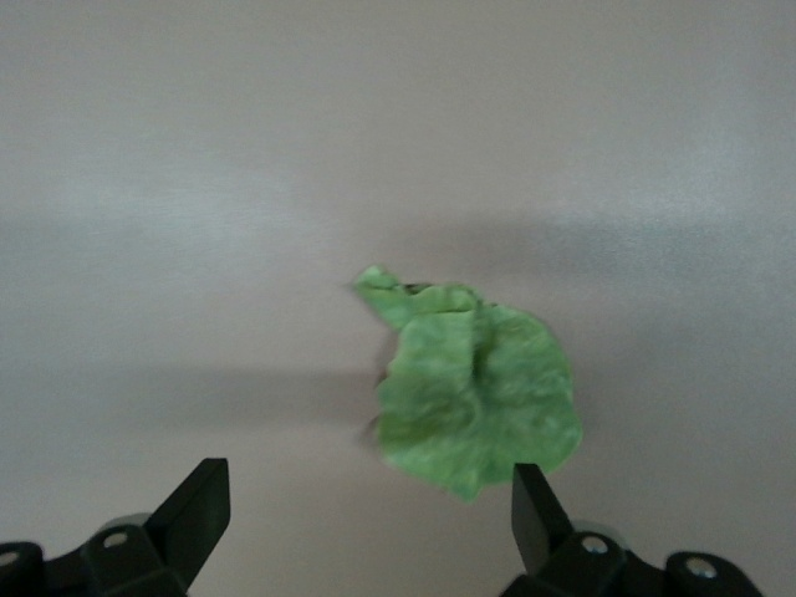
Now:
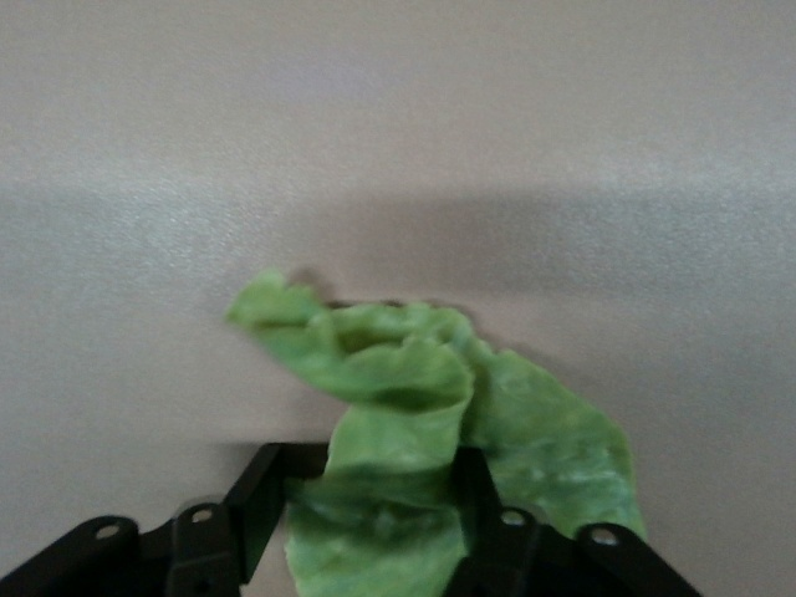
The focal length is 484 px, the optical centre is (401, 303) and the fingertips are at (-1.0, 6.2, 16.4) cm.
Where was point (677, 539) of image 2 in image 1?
[604, 433]
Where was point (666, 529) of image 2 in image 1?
[597, 427]
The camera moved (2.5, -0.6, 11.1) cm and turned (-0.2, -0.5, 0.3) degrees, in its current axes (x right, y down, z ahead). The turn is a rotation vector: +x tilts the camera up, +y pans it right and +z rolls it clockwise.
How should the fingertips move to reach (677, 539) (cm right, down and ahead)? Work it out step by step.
Same point in image 1: (604, 433)
Lens distortion: small
Corrected for the turn = (604, 433) rotated by (0.2, 0.5, -0.3) degrees = (609, 431)
Shift in y = 431 - 539 = -108 px
Pixels from centre = 431 - 303 = 128 px
Depth = (focal length · move down - pixels from centre · move ahead) / shift = (484 · (-0.6) - 128 · 11.1) / (-108) = (-290.4 - 1420.8) / (-108) = -1711.2 / (-108) = 15.8 cm
Right of the camera = (x - centre x) · depth / focal length = (677 - 401) · 15.8 / 484 = 9.0 cm
Down from the camera = (y - centre y) · depth / focal length = (539 - 303) · 15.8 / 484 = 7.7 cm
From the fingertips = (right, down, depth) - fingertips = (9.0, 7.7, 15.8) - (-1.0, 6.2, 16.4) = (10.0, 1.5, -0.6) cm
Would closing now pinch that exact spot? no
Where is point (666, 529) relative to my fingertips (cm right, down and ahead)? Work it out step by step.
Same point in image 1: (597, 427)
Lens distortion: small
Corrected for the turn = (597, 427) rotated by (0.2, 0.5, -0.3) degrees = (602, 425)
Shift in y = 425 - 529 = -104 px
Pixels from centre = 425 - 303 = 122 px
Depth = (focal length · move down - pixels from centre · move ahead) / shift = (484 · (-0.6) - 122 · 11.1) / (-104) = (-290.4 - 1354.2) / (-104) = -1644.6 / (-104) = 15.8 cm
Right of the camera = (x - centre x) · depth / focal length = (666 - 401) · 15.8 / 484 = 8.7 cm
Down from the camera = (y - centre y) · depth / focal length = (529 - 303) · 15.8 / 484 = 7.4 cm
From the fingertips = (right, down, depth) - fingertips = (8.7, 7.4, 15.8) - (-1.0, 6.2, 16.4) = (9.7, 1.2, -0.6) cm
Would closing now pinch that exact spot? no
